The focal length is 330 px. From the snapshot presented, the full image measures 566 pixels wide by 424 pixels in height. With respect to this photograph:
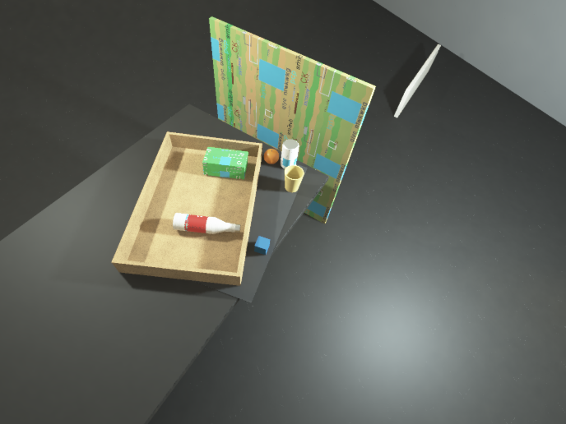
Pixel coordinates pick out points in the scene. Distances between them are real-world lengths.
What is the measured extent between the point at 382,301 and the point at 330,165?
0.795 metres

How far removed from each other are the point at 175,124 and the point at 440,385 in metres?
1.758

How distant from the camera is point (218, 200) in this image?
4.179ft

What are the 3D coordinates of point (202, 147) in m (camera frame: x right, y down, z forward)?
(-0.345, -0.278, 1.400)

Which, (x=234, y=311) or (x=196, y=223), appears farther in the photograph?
(x=234, y=311)

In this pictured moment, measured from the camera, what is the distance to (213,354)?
156.4cm

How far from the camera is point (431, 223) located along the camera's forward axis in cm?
211.5

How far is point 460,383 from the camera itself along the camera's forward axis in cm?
158.9

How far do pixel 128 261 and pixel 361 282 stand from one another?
125.6cm

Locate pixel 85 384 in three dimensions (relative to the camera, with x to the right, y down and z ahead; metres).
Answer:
(-0.535, 0.467, 0.897)

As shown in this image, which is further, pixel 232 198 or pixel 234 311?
pixel 234 311

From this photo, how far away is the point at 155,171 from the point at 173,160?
0.447ft

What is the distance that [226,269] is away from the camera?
111.3 centimetres

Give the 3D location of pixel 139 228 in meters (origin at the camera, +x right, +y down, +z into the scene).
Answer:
(-0.512, 0.057, 1.168)

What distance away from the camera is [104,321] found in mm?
991

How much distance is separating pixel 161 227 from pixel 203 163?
0.294m

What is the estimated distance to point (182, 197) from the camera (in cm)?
126.5

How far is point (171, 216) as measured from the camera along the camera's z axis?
1213 mm

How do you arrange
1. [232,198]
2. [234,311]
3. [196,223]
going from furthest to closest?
[234,311] → [232,198] → [196,223]

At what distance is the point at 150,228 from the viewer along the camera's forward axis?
117.8 centimetres

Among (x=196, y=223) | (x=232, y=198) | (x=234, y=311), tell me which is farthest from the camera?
(x=234, y=311)

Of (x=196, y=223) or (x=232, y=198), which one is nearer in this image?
(x=196, y=223)

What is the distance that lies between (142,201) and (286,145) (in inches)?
22.89
